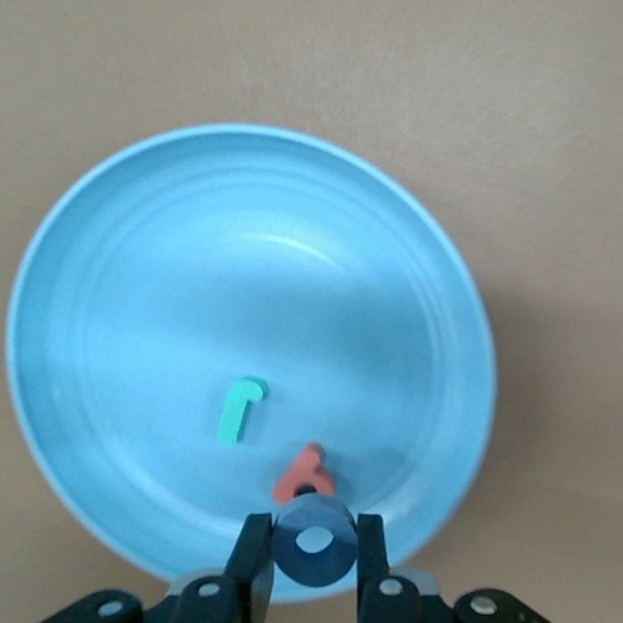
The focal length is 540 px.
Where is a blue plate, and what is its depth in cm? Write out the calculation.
Location: (222, 254)
Edge pixels: (9, 364), (488, 332)
Size in pixels = sqrt((488 - 9)**2 + (364 - 332)**2) = 480 px
Real size ~ 19.4 cm
Depth = focal length * real size / size in pixels = 540 * 19.4 / 480 = 21.8 cm
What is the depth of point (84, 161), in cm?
22.6
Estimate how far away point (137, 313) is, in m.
0.233
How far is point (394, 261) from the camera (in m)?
0.212
